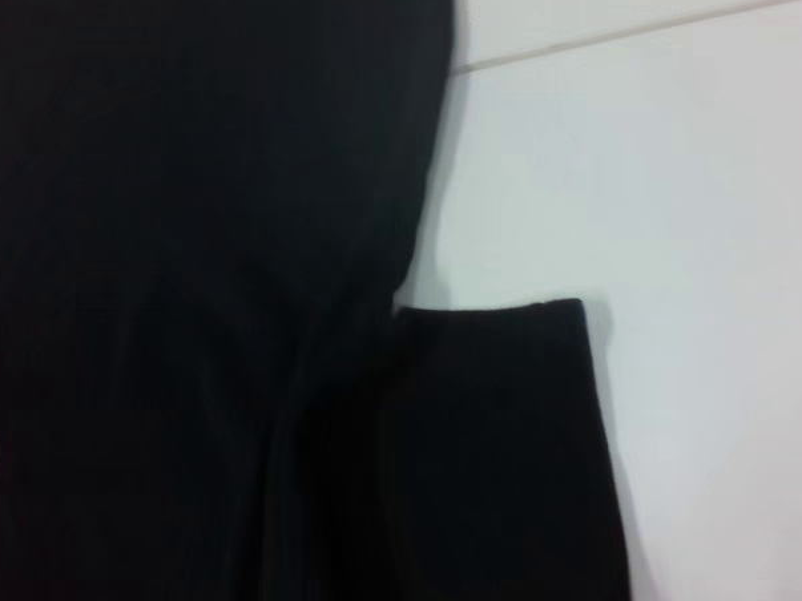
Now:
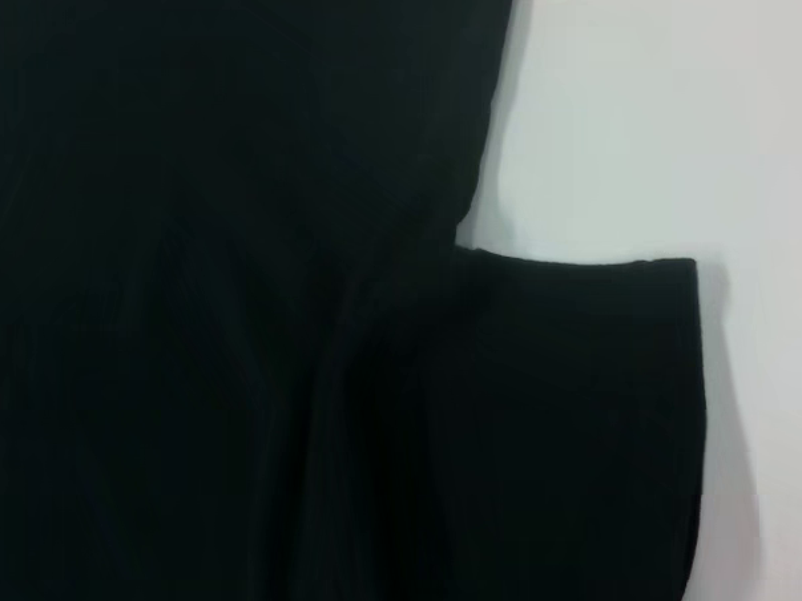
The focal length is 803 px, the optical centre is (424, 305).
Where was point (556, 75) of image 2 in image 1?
[485, 149]
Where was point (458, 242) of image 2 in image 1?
[400, 306]
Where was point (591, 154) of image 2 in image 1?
[516, 222]
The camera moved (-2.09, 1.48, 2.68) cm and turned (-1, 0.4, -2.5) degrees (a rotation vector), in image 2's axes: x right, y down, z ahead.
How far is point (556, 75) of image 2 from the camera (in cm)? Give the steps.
Same point in image 1: (485, 149)
Lens distortion: small
Corrected for the turn = (485, 149) rotated by (1, -0.4, 2.5) degrees = (487, 137)
Parallax in x = 487 − 556 = -69 px
Pixels from centre = 487 − 424 = 63 px
Depth = (focal length × move right − pixels from centre × move ahead) ÷ parallax = (803 × (-2.09) − 63 × 2.68) ÷ (-69) = (-1678.27 − 168.84) ÷ (-69) = -1847.11 ÷ (-69) = 26.8 cm
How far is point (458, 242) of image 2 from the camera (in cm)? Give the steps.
Same point in image 1: (400, 306)
Lens distortion: small
Corrected for the turn = (400, 306) rotated by (1, -0.4, 2.5) degrees = (395, 291)
Parallax in x = 395 − 458 = -63 px
Pixels from centre = 395 − 424 = -29 px
Depth = (focal length × move right − pixels from centre × move ahead) ÷ parallax = (803 × (-2.09) − (-29) × 2.68) ÷ (-63) = (-1678.27 − (-77.72)) ÷ (-63) = -1600.55 ÷ (-63) = 25.4 cm
